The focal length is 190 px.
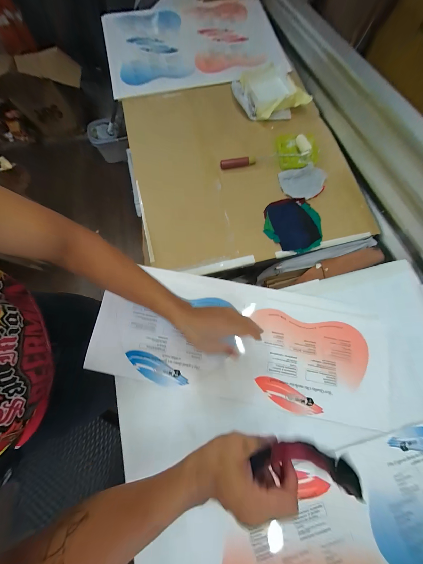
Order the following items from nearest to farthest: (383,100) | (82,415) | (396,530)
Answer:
1. (396,530)
2. (383,100)
3. (82,415)

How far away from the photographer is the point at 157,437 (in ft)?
1.318

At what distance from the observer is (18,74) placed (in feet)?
3.885

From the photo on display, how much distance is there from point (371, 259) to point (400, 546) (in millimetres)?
638

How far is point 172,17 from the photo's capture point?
2.749ft

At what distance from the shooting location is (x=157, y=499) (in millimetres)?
231

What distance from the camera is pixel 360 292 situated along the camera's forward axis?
0.507 m

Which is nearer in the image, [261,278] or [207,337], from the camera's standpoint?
[207,337]

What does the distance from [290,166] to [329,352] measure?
593mm

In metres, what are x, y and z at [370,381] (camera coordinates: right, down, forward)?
(0.376, 0.235, 0.454)

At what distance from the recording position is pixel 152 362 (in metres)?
0.451

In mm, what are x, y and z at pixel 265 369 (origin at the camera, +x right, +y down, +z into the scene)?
(128, 209, 455)

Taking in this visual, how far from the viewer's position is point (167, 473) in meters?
0.255

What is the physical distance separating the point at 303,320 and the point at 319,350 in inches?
3.09

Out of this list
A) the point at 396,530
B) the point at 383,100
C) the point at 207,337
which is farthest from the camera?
the point at 383,100

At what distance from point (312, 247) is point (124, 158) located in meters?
1.494

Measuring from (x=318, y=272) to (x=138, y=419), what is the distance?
621 millimetres

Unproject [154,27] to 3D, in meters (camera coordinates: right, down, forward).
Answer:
(-0.225, -0.997, 0.752)

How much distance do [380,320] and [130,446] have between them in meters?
0.646

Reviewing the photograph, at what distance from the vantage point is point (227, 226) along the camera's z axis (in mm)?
703

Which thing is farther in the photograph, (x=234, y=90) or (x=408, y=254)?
(x=234, y=90)

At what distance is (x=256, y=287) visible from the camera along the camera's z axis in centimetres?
50.1

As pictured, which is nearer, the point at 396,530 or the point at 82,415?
the point at 396,530
